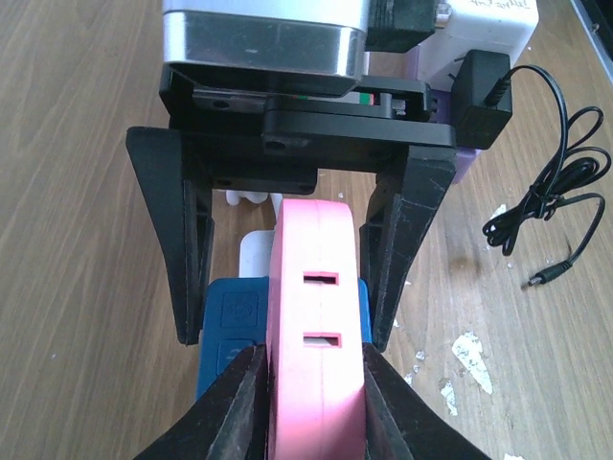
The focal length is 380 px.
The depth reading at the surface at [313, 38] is 74 mm.
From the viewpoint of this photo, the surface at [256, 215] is 253 mm away.
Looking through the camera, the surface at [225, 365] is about 124 mm away.
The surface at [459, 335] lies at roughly 223 mm from the camera.
